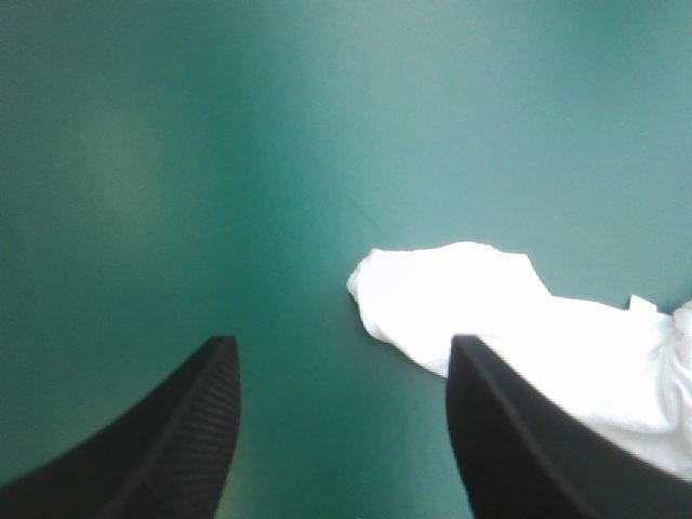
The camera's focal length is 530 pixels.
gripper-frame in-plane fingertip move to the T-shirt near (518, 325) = 10.3 centimeters right, 9.0 centimeters down.
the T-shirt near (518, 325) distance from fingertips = 22.0 centimeters.
